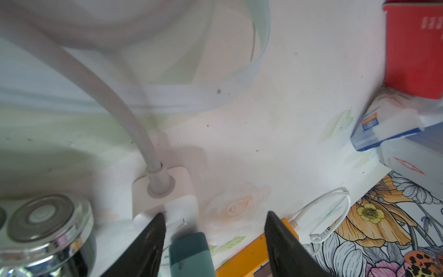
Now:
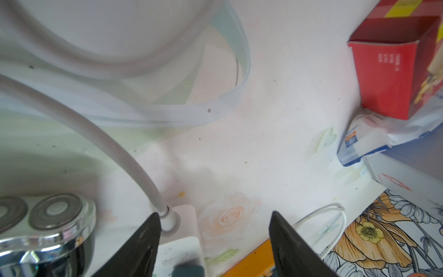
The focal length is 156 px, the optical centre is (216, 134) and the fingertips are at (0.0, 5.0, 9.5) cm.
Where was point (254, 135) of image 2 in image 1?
[268, 120]
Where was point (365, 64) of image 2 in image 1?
[400, 32]
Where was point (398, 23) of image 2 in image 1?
out of view
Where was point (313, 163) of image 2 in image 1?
[325, 148]
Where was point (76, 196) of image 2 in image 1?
[66, 197]
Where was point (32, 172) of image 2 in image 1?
[7, 171]
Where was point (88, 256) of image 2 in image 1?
[90, 259]
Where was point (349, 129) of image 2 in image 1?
[368, 111]
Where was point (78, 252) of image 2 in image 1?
[77, 259]
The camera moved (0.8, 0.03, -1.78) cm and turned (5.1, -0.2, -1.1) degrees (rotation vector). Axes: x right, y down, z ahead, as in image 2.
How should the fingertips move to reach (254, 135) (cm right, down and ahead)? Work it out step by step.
Match in image 1: (268, 120)
Lens distortion: small
Corrected for the turn = (268, 120) rotated by (-5.1, 0.2, 1.1) degrees = (269, 135)
Shift in x = 269 - 254 = 15 px
Pixels from centre = 269 - 216 = 53 px
Depth = (focal length · move right - pixels from centre · move ahead) / shift = (156 · 0.8 - 53 · (-1.78)) / 15 = (124.8 - (-94.34)) / 15 = 219.14 / 15 = 14.6 cm
Right of the camera = (x - centre x) · depth / focal length = (254 - 216) · 14.6 / 156 = 3.6 cm
Down from the camera = (y - centre y) · depth / focal length = (135 - 134) · 14.6 / 156 = 0.1 cm
From the fingertips = (right, down, depth) - fingertips = (3.6, 0.1, 14.6) - (0.0, 5.0, 9.5) = (3.6, -4.9, 5.1) cm
Between the fingers? no
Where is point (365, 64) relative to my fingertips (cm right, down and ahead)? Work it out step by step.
Match in image 1: (400, 32)
Lens distortion: small
Corrected for the turn = (400, 32) rotated by (-5.1, 0.2, 1.1) degrees = (394, 54)
Shift in x = 394 - 365 = 29 px
Pixels from centre = 394 - 216 = 178 px
Depth = (focal length · move right - pixels from centre · move ahead) / shift = (156 · 0.8 - 178 · (-1.78)) / 29 = (124.8 - (-316.84)) / 29 = 441.64 / 29 = 15.2 cm
Right of the camera ≈ 14.6 cm
Down from the camera ≈ -6.4 cm
From the fingertips = (right, down, depth) - fingertips = (14.6, -6.4, 15.2) - (0.0, 5.0, 9.5) = (14.6, -11.4, 5.7) cm
Between the fingers? no
